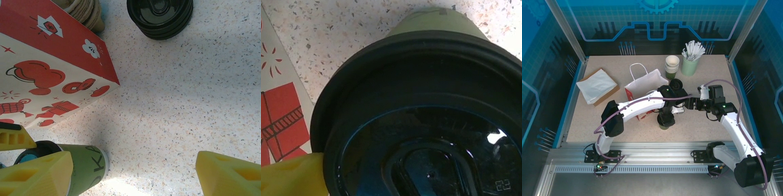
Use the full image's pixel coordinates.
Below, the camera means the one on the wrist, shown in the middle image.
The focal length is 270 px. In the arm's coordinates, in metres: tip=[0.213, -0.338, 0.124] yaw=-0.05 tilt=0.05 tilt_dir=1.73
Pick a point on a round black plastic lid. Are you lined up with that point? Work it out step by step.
Round black plastic lid: pixel (436, 111)
Where the gripper would land: (432, 167)
Gap right in the image ≈ 0.002 m
Gap up in the image ≈ 0.029 m
Image right, in the arm's axes = (cos(yaw), sin(yaw)) = (cos(-0.05), sin(-0.05)) = (0.999, -0.050)
Image up, in the arm's axes = (-sin(yaw), cos(yaw)) = (0.050, 0.999)
Move = gap right × image right + gap up × image up = 0.002 × (0.999, -0.050) + 0.029 × (0.050, 0.999) = (0.003, 0.029) m
Target = tip + move = (0.213, -0.338) + (0.003, 0.029) = (0.216, -0.309) m
Length of the move = √(0.003² + 0.029²) = 0.029 m
Lined up (within 0.02 m)? 0.029 ≥ 0.02, so no
